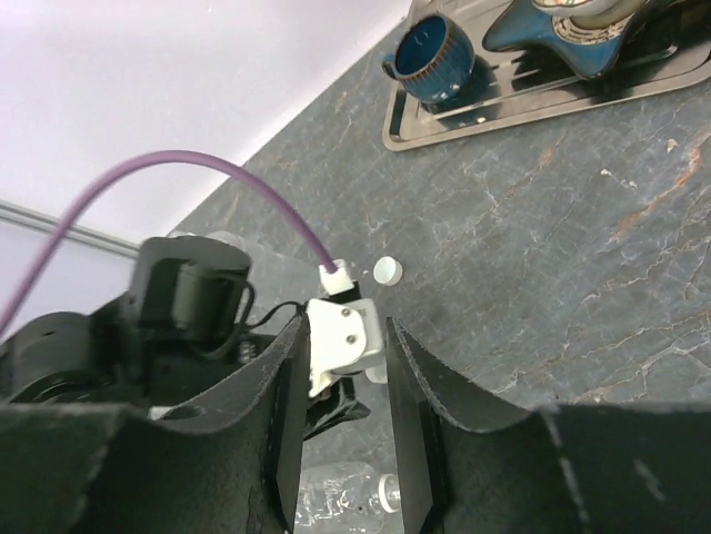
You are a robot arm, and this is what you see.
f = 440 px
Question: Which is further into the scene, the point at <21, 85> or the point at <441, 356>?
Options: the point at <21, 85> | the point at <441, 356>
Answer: the point at <21, 85>

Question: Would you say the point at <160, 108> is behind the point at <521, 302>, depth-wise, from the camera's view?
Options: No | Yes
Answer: Yes

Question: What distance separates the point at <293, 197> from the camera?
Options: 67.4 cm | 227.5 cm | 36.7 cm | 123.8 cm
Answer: 67.4 cm

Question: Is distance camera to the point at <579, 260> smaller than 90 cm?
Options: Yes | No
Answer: Yes

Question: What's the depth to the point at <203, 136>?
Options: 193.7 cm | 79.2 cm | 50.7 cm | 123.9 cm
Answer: 79.2 cm

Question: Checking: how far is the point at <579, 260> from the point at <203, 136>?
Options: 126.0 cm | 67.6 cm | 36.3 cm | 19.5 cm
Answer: 67.6 cm

